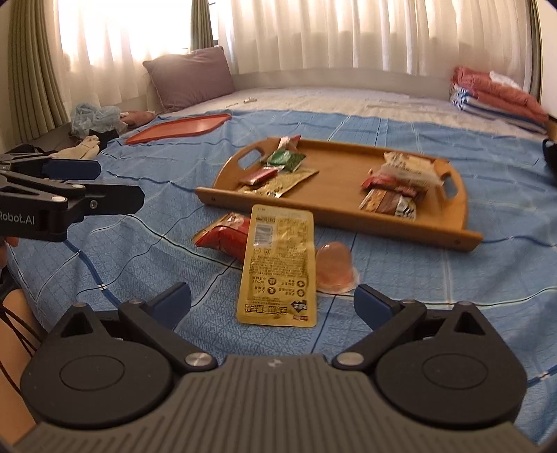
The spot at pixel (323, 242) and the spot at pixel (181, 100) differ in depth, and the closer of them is the spot at pixel (323, 242).
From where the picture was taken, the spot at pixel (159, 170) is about 0.497 meters away.
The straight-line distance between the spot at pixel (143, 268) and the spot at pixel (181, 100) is 1.401 meters.
